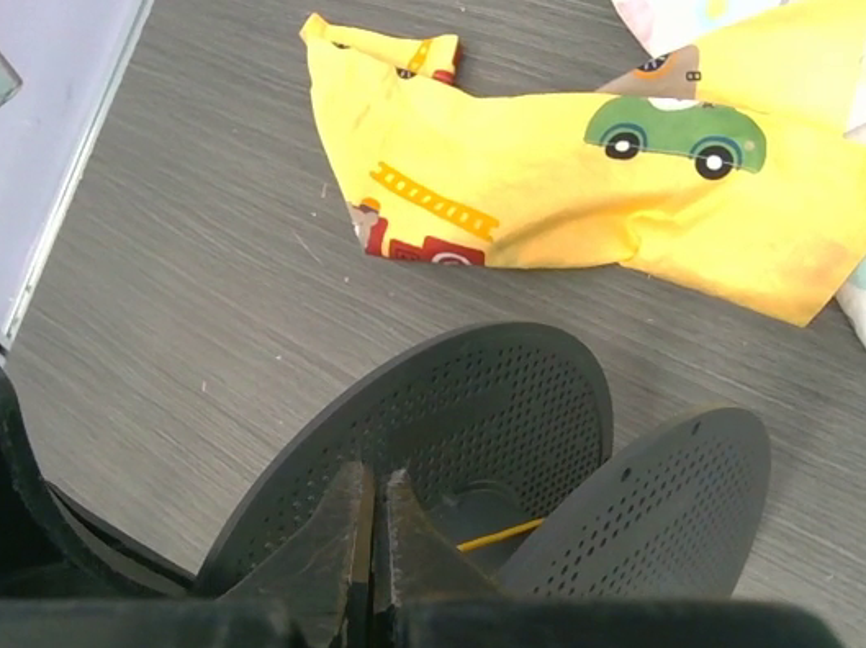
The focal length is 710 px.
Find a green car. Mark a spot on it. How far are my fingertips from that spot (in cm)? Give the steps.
Where the fingertips would meet: at (374, 487), depth ≈ 14.9 cm
Green car: at (703, 131), depth ≈ 34.9 cm
Forward = object depth - fingertip depth = 34.9 - 14.9 = 20.0 cm
Right of the fingertips ≈ 15.9 cm
Down from the fingertips ≈ -15.2 cm
Straight-line distance = √(forward² + right² + down²) = √(20.0² + 15.9² + (-15.2)²) = 29.7 cm
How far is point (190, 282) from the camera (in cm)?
53.8
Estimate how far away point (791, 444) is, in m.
0.348
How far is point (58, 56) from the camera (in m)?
0.625
